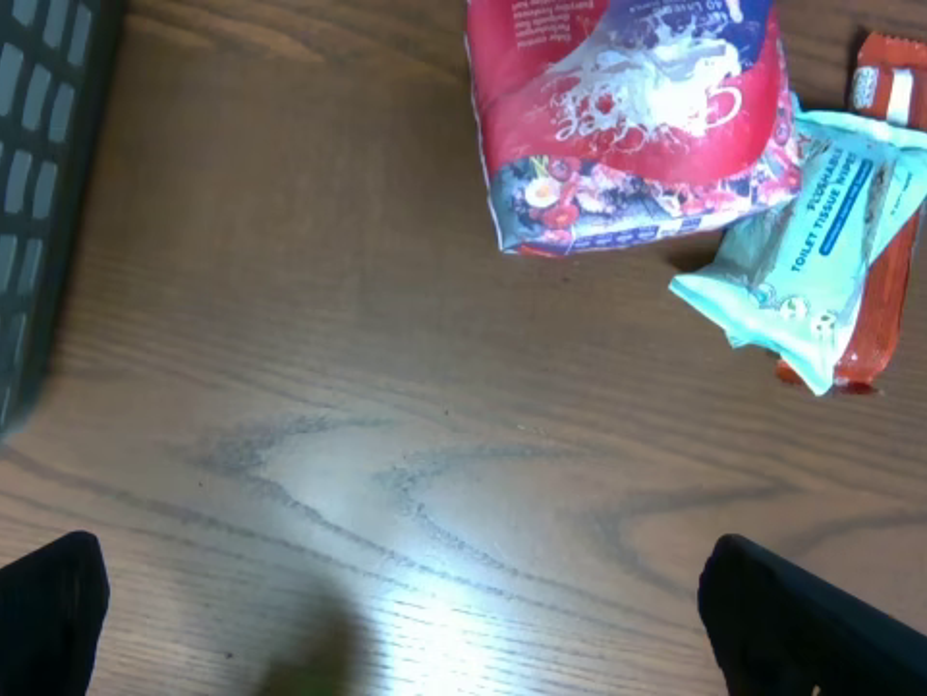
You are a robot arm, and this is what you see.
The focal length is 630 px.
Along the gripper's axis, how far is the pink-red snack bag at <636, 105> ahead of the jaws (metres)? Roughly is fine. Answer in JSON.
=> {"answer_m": 0.21}
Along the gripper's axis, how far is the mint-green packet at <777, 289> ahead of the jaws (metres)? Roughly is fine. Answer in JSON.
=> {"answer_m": 0.19}
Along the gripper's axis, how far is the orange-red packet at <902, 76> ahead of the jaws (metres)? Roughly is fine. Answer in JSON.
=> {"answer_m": 0.25}
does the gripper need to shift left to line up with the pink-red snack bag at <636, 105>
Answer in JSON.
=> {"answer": false}
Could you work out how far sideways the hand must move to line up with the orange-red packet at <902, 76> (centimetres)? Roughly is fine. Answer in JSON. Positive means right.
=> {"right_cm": 24}
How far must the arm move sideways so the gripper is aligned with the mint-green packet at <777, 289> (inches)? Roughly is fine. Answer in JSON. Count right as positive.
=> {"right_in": 7}
